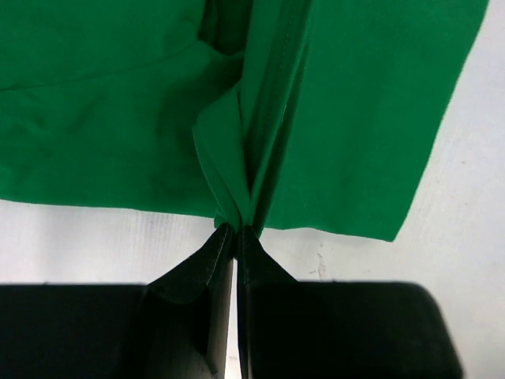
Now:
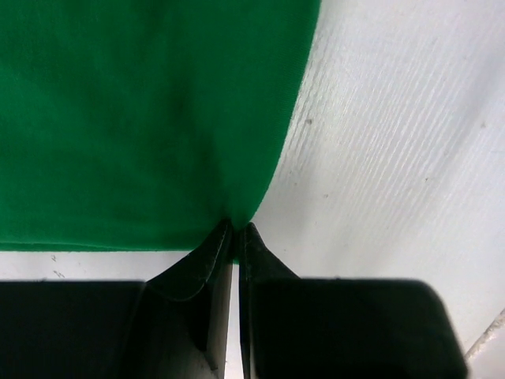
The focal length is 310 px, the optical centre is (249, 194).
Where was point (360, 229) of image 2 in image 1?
[482, 224]
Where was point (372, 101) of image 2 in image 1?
[493, 151]
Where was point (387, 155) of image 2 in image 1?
[498, 179]
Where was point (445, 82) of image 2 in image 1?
out of view
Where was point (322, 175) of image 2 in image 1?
[465, 192]
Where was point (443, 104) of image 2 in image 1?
out of view
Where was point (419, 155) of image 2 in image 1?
out of view
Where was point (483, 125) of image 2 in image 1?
out of view
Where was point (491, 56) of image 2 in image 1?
out of view
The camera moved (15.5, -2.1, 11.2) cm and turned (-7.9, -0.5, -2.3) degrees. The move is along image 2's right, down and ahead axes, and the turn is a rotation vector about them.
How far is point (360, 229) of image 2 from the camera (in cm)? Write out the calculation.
In image 1: (482, 224)
Lens distortion: small
With the camera's turn undone = (482, 224) rotated by (7.9, 0.5, 2.3) degrees = (484, 191)
Shift in x = 484 - 360 = 124 px
Pixels from centre = 484 - 249 = 235 px
Depth = (focal length * move right - pixels from centre * move ahead) / shift = (310 * 15.5 - 235 * 11.2) / 124 = (4805 - 2632) / 124 = 2173 / 124 = 17.5 cm
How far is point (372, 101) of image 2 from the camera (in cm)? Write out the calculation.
In image 1: (493, 151)
Lens distortion: small
With the camera's turn undone = (493, 151) rotated by (7.9, 0.5, 2.3) degrees = (507, 116)
Shift in x = 507 - 372 = 135 px
Pixels from centre = 507 - 249 = 258 px
Depth = (focal length * move right - pixels from centre * move ahead) / shift = (310 * 15.5 - 258 * 11.2) / 135 = (4805 - 2889.6) / 135 = 1915.4 / 135 = 14.2 cm
